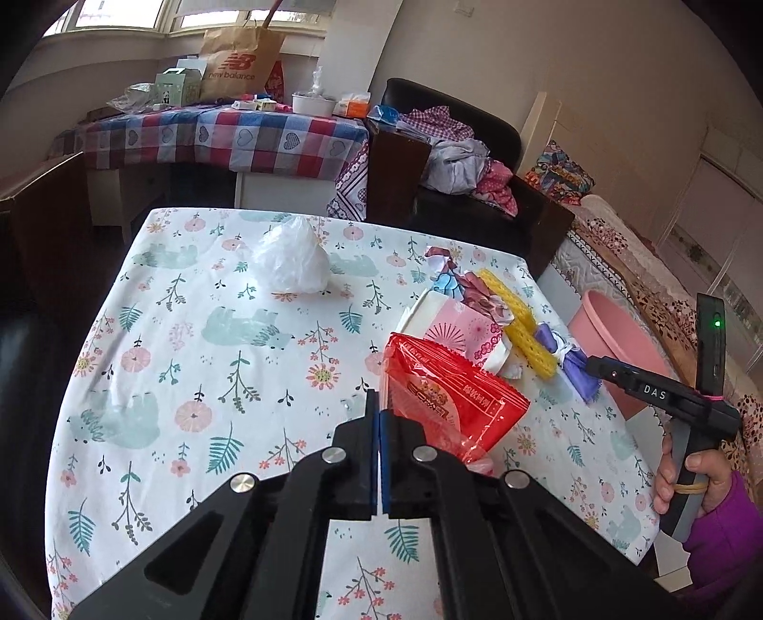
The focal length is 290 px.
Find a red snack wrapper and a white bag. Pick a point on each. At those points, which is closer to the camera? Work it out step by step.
Red snack wrapper: pixel (465, 408), depth ≈ 15.7 cm
White bag: pixel (290, 261), depth ≈ 20.7 cm
Comparison: 15.7 < 20.7
Closer to the camera: red snack wrapper
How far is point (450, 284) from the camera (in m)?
0.230
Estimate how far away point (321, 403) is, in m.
0.177
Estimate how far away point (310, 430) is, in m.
0.161
